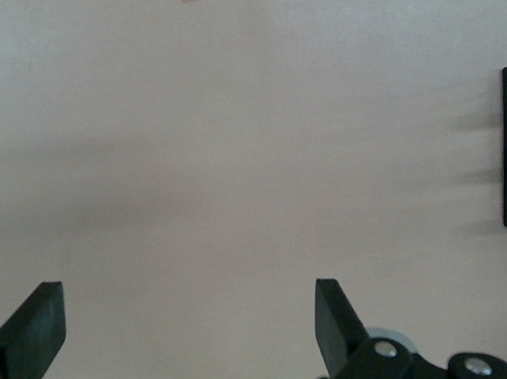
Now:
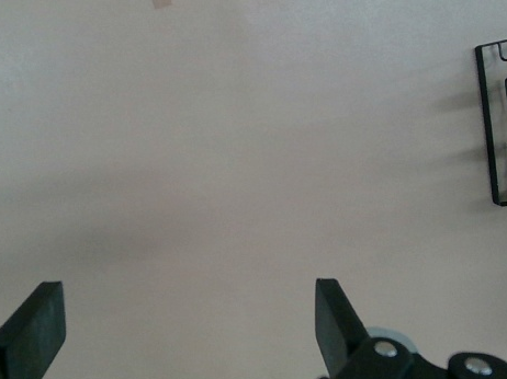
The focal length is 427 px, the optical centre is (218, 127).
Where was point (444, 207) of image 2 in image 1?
[454, 225]
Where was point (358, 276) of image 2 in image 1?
[360, 285]
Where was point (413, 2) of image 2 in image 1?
[444, 17]
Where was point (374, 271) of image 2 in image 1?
[377, 281]
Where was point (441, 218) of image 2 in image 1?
[449, 236]
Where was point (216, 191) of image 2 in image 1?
[228, 189]
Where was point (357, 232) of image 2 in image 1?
[363, 242]
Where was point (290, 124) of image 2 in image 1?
[307, 129]
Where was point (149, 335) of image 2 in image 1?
[149, 323]
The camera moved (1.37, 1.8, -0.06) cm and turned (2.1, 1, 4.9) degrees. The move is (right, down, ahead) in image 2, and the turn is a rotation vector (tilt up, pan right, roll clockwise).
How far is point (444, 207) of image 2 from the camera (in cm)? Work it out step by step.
Match in image 1: (454, 225)
Lens distortion: small
Without the rotation = (454, 225) rotated by (-2.1, -1, -4.9) degrees = (454, 220)
Disparity in y = 220 - 207 = 13 px
Pixels from centre = 220 - 127 = 93 px
Depth = (focal length * move down - pixels from centre * move ahead) / disparity = (427 * 1.8 - 93 * (-0.06)) / 13 = (768.6 - (-5.58)) / 13 = 774.18 / 13 = 59.6 cm
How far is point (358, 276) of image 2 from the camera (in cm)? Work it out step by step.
Match in image 1: (360, 285)
Lens distortion: small
Without the rotation = (360, 285) rotated by (-2.1, -1, -4.9) degrees = (367, 289)
Disparity in y = 289 - 276 = 13 px
Pixels from centre = 289 - 127 = 162 px
Depth = (focal length * move down - pixels from centre * move ahead) / disparity = (427 * 1.8 - 162 * (-0.06)) / 13 = (768.6 - (-9.72)) / 13 = 778.32 / 13 = 59.9 cm
